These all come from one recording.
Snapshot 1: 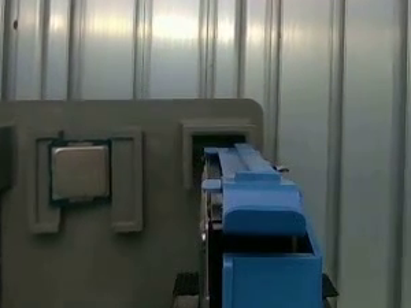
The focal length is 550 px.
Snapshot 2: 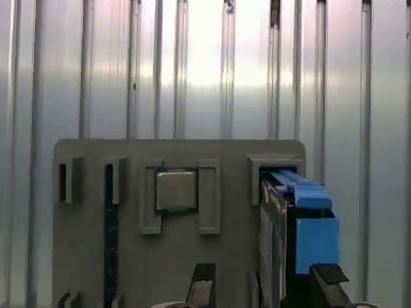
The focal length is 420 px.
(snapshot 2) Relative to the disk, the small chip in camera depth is farther.
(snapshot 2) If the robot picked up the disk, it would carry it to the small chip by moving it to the left in the frame.
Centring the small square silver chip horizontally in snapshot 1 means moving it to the right.
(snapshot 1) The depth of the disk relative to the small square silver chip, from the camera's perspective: closer.
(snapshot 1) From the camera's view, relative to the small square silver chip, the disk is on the right.
